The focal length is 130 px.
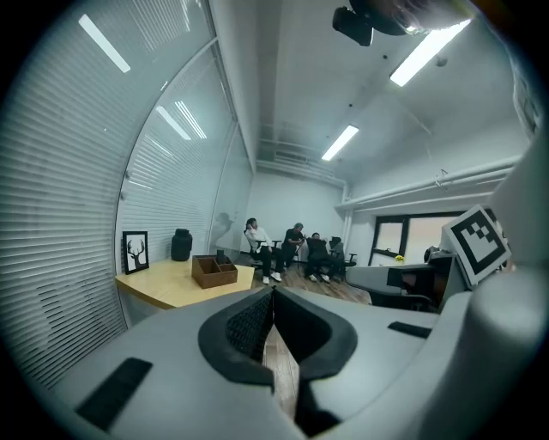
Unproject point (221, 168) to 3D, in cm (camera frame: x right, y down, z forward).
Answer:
(-64.3, -64.8, 146.5)

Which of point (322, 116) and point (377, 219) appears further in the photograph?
point (377, 219)

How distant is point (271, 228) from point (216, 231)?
7.352ft

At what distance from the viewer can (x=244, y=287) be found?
62.3 centimetres

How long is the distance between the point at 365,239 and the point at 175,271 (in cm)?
387.6

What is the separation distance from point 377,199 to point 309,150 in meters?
2.271

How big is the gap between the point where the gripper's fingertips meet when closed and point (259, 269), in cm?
277.9

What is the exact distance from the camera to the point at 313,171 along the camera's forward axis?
3.495 metres

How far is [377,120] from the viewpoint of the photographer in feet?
5.657

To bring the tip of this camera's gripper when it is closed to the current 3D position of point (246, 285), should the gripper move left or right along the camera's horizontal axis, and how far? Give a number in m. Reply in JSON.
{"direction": "left", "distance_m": 0.155}

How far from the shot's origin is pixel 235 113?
1.368 metres

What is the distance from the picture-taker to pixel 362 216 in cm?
329.9

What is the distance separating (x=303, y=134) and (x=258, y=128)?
1.114 metres

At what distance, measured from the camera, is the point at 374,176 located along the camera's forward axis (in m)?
2.822

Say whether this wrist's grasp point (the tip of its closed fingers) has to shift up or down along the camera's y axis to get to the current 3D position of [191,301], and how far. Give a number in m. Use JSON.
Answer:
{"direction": "down", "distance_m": 0.261}

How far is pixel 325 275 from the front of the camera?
2832mm

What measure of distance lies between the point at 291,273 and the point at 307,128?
3.464 meters

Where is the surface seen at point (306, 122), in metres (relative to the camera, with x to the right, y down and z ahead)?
(0.729, -2.204, 2.452)

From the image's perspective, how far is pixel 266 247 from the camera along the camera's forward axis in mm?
2579

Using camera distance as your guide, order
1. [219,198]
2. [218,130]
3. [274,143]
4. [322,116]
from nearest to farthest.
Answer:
[218,130]
[219,198]
[322,116]
[274,143]

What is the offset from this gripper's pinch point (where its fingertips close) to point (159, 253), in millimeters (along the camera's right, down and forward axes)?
(-784, 167, 591)

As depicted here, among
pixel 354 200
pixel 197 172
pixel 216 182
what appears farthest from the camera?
pixel 354 200

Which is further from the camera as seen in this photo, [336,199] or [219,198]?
[336,199]

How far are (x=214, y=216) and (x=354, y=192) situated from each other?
3882mm

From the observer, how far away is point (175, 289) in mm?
447

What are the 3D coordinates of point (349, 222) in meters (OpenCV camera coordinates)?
(2.281, 0.043, 3.597)

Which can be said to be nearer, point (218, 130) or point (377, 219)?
point (218, 130)
